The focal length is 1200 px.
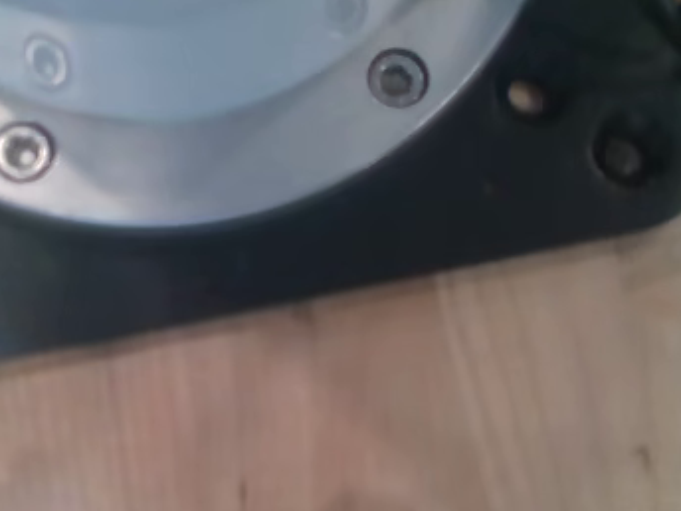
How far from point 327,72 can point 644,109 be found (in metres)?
0.064

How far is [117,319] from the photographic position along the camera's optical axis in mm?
175

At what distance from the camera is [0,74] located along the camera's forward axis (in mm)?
128

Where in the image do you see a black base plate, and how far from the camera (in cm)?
(252, 262), 16.7 cm

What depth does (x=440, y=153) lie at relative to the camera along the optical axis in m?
0.174

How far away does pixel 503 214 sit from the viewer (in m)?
0.180

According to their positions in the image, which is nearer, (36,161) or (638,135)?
(36,161)

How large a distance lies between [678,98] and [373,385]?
6.3 cm

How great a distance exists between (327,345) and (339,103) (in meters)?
0.043

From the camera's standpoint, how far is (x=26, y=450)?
6.92 inches

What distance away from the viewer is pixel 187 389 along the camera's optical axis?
0.179 metres

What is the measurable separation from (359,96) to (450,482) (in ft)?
0.199

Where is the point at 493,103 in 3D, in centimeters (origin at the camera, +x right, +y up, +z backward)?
(2.1, 2.1, -17.0)

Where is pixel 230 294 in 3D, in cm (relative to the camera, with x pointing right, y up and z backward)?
(-1.6, -0.6, -17.4)

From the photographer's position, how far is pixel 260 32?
11.3 cm

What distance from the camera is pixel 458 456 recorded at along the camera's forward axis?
0.180 m

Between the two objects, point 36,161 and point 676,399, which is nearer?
point 36,161

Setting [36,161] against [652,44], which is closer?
[36,161]
